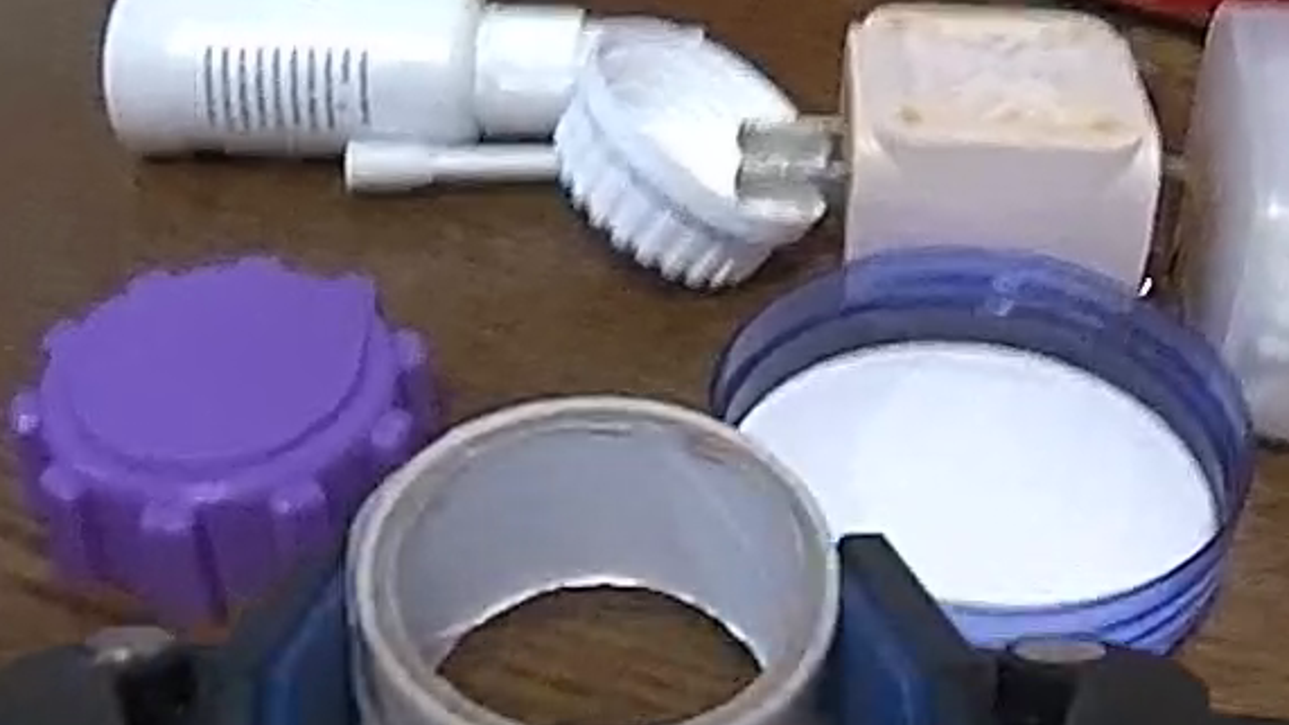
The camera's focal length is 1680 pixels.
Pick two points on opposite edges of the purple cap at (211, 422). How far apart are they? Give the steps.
Actual size ≈ 5.3 cm
Edge pixels: (43, 538), (380, 307)
Apparent size = √((380 − 43)² + (538 − 307)²) = 409 px
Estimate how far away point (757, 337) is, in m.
0.223
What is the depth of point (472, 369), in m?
0.234
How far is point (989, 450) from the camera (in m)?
0.212
